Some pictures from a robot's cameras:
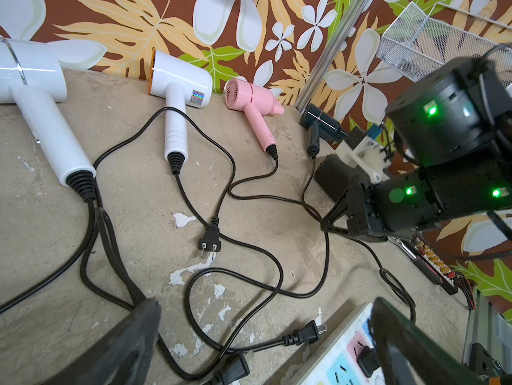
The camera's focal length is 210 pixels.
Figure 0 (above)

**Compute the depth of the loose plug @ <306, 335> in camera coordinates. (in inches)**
9.8in.

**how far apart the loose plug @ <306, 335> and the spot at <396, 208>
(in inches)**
6.6in.

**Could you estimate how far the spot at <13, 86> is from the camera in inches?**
10.3in.

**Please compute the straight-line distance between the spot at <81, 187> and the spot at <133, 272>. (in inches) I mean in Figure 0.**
4.1in.

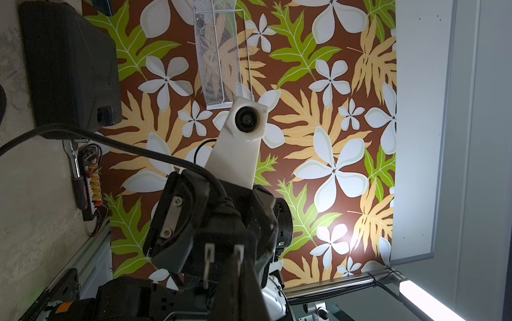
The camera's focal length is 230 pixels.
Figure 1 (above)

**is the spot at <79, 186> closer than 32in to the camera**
Yep.

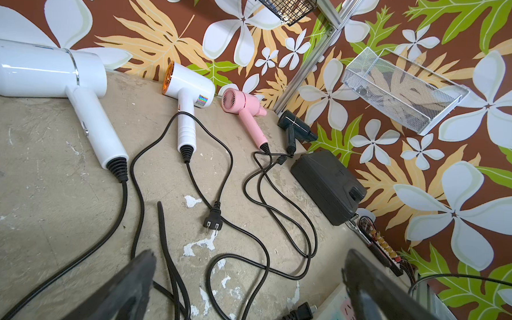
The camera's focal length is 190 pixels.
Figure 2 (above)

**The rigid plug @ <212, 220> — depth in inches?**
11.6in.

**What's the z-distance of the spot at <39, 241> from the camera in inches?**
7.3in.

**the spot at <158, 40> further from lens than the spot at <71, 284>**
Yep.

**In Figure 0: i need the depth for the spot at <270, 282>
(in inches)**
11.3in.

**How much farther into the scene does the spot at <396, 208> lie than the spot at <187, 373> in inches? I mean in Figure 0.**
1.1in.

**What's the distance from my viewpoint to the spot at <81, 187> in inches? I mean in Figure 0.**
9.5in.

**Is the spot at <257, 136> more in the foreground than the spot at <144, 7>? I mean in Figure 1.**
Yep.

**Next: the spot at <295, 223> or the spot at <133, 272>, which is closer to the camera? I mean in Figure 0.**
The spot at <133, 272>.

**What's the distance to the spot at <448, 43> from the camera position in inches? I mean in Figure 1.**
34.4in.

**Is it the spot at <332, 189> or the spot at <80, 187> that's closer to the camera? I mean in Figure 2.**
The spot at <80, 187>.

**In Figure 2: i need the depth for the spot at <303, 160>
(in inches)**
21.2in.

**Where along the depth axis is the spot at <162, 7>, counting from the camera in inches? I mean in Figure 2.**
16.1in.

